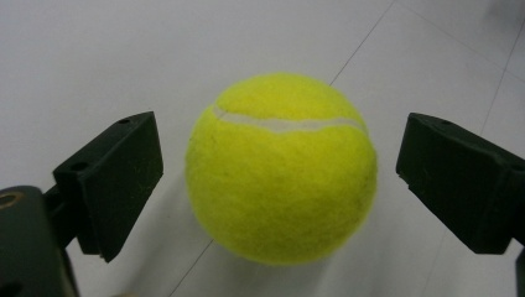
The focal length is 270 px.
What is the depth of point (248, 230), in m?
0.07
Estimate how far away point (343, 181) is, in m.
0.07
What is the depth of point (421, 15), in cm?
19.7
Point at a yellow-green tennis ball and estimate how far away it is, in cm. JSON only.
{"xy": [281, 167], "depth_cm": 7.0}
